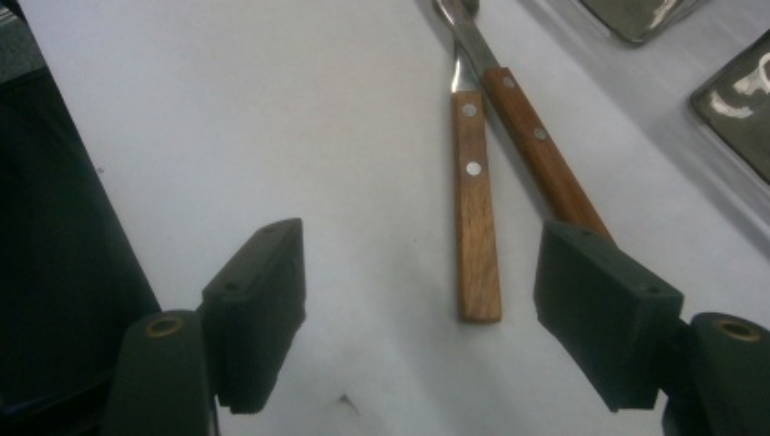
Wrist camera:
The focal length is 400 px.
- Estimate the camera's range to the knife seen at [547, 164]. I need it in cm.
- It's 16.2 cm away.
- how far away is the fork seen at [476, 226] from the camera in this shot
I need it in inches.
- Looks like 6.2 in.
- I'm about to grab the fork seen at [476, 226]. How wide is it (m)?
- About 0.014 m across.
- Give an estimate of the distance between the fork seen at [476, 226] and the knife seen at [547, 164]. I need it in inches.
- About 1.6 in.
